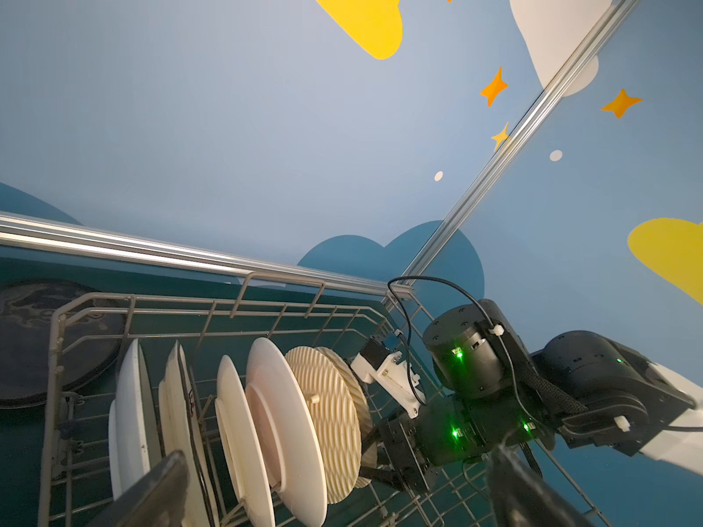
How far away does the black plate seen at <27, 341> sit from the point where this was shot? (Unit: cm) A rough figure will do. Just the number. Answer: 33
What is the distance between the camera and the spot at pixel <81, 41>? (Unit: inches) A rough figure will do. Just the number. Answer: 13
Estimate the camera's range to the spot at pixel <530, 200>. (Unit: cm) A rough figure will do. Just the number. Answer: 79
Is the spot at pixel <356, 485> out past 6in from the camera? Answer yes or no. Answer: Yes
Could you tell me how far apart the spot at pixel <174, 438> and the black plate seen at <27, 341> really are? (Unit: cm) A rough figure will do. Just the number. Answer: 30
